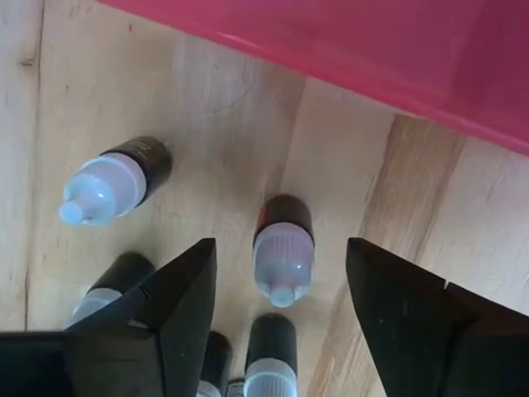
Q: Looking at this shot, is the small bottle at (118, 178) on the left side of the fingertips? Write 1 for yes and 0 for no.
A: 1
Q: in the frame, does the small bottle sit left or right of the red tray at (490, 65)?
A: Left.
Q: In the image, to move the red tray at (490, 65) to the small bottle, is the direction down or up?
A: Down.
